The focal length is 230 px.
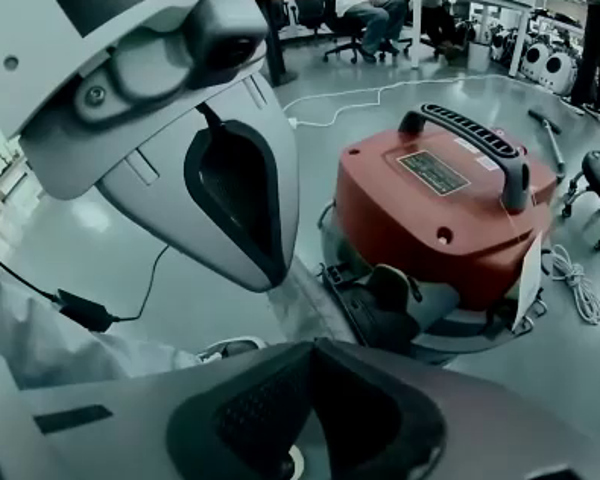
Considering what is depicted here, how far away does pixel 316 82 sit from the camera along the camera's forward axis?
1281mm

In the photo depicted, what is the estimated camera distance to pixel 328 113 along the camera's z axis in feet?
3.361

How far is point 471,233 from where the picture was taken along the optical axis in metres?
0.126

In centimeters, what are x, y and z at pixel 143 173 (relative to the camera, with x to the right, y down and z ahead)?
(-6.3, -2.5, 8.0)

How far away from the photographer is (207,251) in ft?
0.330

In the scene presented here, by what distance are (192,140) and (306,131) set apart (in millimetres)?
980

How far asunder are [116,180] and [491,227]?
0.674 ft

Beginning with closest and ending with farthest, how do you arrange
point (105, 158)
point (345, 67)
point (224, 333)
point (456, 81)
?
point (105, 158), point (224, 333), point (456, 81), point (345, 67)

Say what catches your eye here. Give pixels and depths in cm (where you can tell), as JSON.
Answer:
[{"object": "white coiled cord", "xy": [570, 280]}, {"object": "dark crumpled mass", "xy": [382, 303], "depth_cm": 14.7}, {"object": "black handle", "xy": [467, 134], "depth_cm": 13.5}]

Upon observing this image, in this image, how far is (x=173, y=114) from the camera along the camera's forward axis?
83 millimetres

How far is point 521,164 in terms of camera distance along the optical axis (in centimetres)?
11.0

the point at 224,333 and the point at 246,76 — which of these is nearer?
the point at 246,76

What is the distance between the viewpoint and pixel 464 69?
127.5cm

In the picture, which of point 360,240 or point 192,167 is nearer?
point 192,167

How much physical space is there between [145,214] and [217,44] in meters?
0.069

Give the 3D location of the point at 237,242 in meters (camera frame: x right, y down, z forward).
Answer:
(-0.030, 0.001, 0.108)

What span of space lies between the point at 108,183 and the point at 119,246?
36.95 inches

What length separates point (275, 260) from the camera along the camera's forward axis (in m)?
0.121
